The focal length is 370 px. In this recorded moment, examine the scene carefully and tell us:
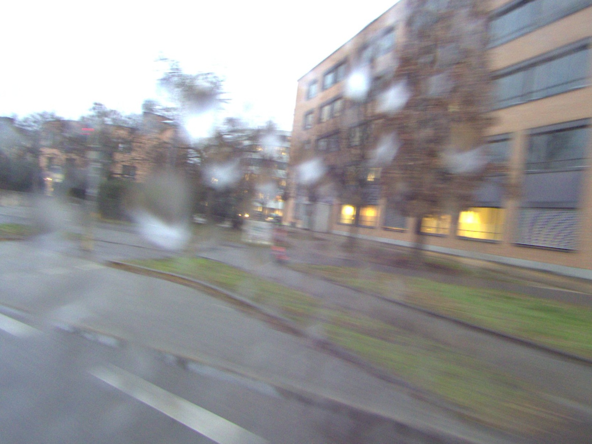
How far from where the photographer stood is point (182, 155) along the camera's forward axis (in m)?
21.1

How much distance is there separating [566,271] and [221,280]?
51.0ft

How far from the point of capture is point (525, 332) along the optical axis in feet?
18.8

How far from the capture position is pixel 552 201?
16.4 metres

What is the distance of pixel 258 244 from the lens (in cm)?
1531

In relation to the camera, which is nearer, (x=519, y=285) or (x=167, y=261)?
(x=167, y=261)

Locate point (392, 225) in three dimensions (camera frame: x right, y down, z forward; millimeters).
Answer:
(7246, 248, 27189)

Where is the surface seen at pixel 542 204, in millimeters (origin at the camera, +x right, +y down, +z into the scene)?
(11652, -804, 16713)

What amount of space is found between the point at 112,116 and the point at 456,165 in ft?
63.2

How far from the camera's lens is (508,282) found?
12.1m

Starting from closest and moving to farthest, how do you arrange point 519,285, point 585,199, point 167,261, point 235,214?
point 167,261 → point 519,285 → point 585,199 → point 235,214

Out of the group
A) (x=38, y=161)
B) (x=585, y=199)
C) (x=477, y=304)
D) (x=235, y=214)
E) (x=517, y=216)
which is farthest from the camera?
(x=38, y=161)

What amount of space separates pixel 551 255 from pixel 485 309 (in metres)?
11.9

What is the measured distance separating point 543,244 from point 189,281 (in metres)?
16.6

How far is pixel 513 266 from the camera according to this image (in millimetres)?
17039

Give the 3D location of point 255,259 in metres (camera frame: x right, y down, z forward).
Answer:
(-1.25, 1.16, 11.54)

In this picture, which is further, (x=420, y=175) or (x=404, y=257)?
(x=404, y=257)

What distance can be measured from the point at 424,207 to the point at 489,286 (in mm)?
3486

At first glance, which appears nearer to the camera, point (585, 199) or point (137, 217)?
point (585, 199)

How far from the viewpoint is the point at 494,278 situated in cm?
1293

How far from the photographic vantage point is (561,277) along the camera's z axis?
47.9 feet

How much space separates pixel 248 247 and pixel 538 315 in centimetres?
1009

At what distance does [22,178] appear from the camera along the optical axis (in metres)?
29.9
